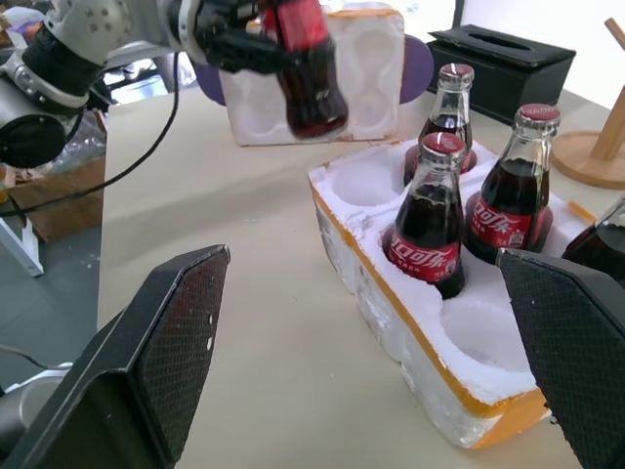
Q1. How much is the distance from the point at 97,45 to the taped box at 376,67? In cm, please. Roughly is fine.
A1. 35 centimeters.

Q2. What's the range from the camera to the taped box at 376,67? In cm, please. Roughly is fine.
A2. 52 centimeters.

Q3. Compare the depth of the point at 516,286 and the point at 97,45; which is closer to the camera?
A3. The point at 516,286.

Q4. Estimate the camera's range to the point at 67,63. In cm, please. Roughly is fine.
A4. 32 centimeters.

